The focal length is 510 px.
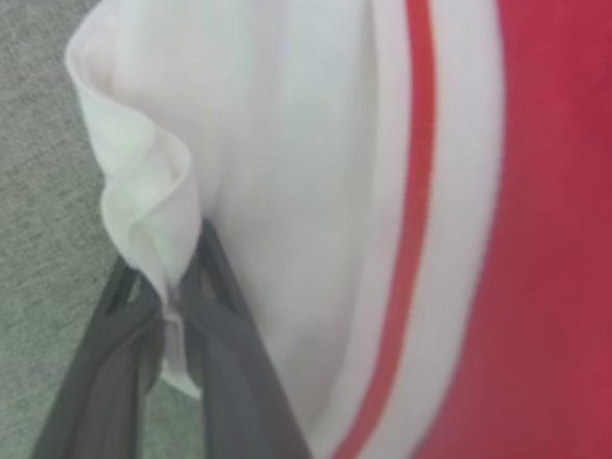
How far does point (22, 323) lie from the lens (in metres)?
0.099

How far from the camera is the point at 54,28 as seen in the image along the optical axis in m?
0.090

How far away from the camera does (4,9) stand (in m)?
0.090

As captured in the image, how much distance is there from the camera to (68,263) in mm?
96

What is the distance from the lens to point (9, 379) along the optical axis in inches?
3.95

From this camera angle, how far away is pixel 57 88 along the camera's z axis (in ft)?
0.300

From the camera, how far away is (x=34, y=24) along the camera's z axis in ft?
0.296

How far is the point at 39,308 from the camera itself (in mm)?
98

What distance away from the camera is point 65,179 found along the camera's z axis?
0.308 feet
